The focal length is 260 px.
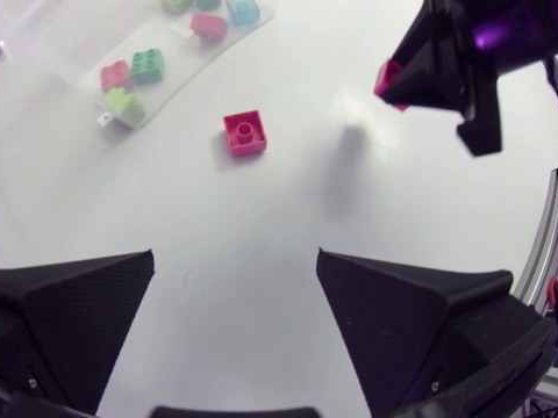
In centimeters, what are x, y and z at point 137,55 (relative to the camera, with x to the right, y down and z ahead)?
(-10.2, -11.5, 15.1)

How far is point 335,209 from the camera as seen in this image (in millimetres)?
231

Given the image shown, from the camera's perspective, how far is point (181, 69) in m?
0.211

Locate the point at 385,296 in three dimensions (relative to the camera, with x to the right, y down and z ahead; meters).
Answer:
(0.030, 0.024, 0.067)

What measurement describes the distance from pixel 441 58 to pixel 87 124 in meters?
0.326

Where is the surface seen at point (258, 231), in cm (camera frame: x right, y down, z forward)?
(-1.7, 1.9, 22.2)

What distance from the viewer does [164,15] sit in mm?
139

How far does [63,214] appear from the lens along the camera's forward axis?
0.675ft

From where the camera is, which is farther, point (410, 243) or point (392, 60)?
point (410, 243)

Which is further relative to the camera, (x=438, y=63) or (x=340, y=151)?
(x=340, y=151)

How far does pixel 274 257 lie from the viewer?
0.723 ft

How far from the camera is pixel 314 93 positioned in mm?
246

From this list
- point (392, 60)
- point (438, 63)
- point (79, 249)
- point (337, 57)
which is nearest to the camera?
point (438, 63)

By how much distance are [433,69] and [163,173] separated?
0.228 meters

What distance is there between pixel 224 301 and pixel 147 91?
0.646 feet

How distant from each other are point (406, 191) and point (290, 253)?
0.427 feet

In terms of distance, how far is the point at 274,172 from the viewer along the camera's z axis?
231 mm

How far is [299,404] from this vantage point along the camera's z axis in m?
0.202

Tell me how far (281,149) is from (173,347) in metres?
0.207

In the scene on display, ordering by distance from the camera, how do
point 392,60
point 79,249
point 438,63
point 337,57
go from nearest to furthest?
point 438,63, point 392,60, point 79,249, point 337,57

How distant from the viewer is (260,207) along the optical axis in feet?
0.739

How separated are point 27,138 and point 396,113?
1.477 ft

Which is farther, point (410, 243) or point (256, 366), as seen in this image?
point (410, 243)
